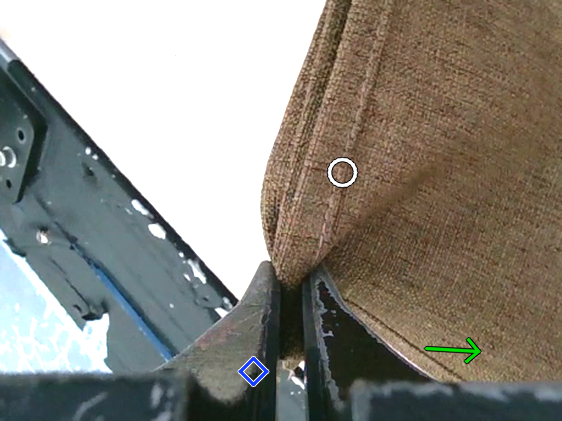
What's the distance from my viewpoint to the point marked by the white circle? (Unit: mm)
131

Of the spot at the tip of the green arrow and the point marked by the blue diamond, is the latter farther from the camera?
Nope

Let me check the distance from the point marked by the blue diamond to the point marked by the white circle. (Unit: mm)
66

